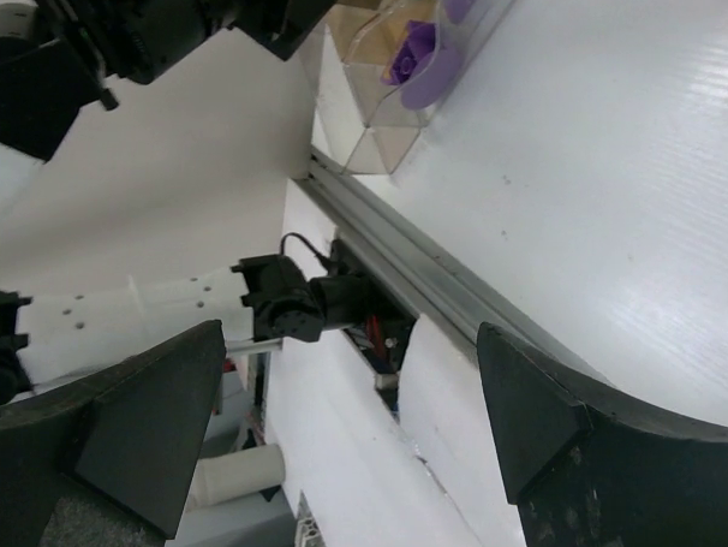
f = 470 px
Query: Which one's nearer, pixel (433,188) or pixel (449,54)?
Result: pixel (449,54)
Query: What's the spatial distance between pixel (433,188) and pixel (266,461)? Say it as you would aloud.
Result: twenty-seven inches
Query: what is distance of pixel (561,348) to the camera
Say it as you would aloud.
Result: thirteen inches
Query: I want to know how far pixel (423,248) is from the camera. Say it as you would aloud.
Result: eighteen inches
Query: Which one is less deep in the scene, pixel (266,461) or pixel (639,450)?
Result: pixel (639,450)
Query: Does pixel (142,309) sit beyond the 8 inches mark from the camera? (Y/N)
Result: Y
